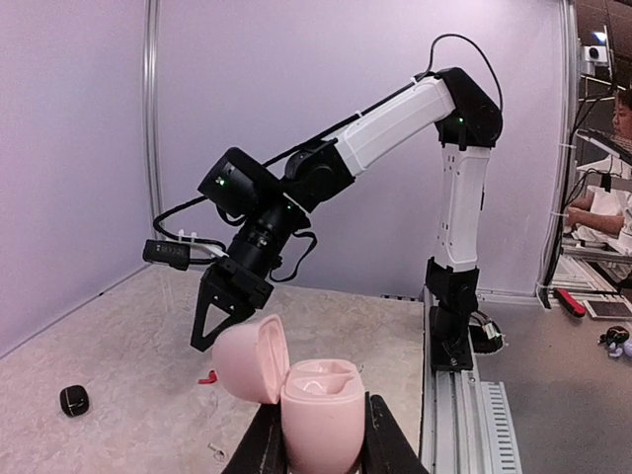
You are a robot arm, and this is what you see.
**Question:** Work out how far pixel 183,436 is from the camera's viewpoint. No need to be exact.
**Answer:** 0.37 m

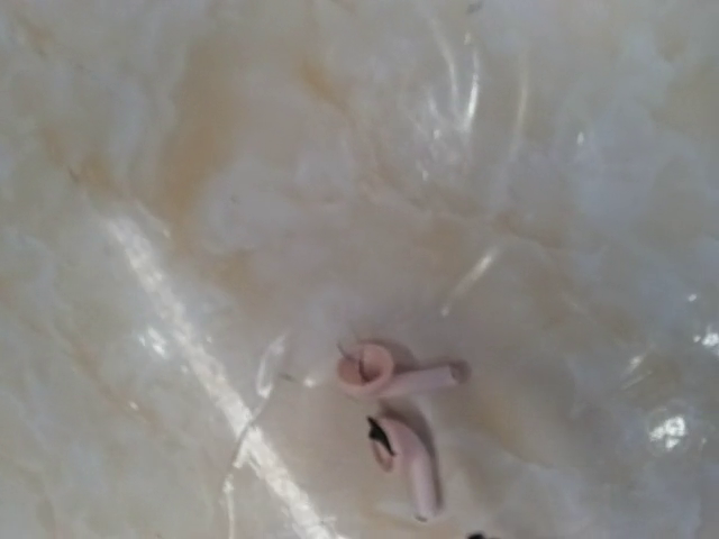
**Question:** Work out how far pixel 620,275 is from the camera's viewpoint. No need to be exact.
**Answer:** 0.14 m

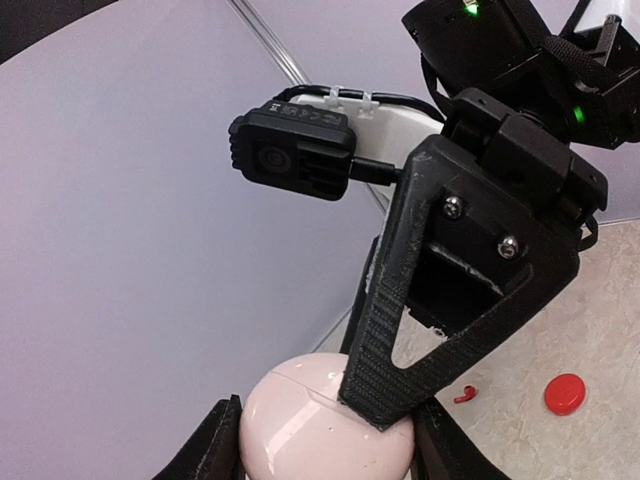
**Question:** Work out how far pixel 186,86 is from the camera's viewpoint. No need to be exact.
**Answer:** 0.69 m

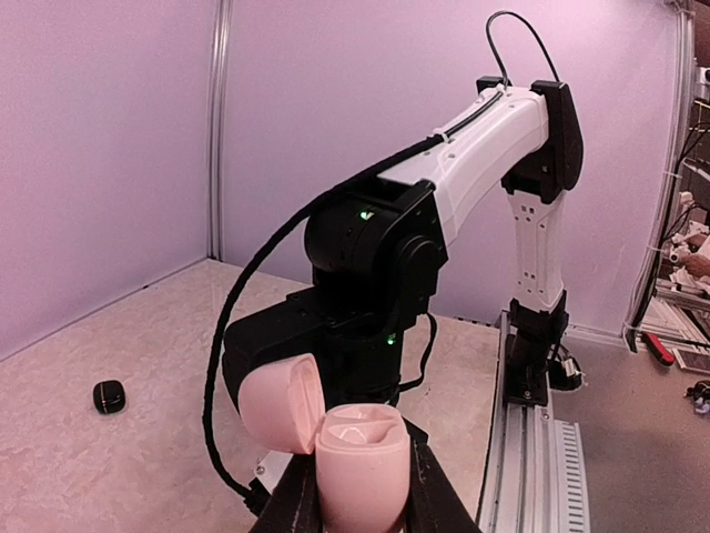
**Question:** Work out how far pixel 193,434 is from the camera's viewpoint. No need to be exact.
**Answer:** 0.41 m

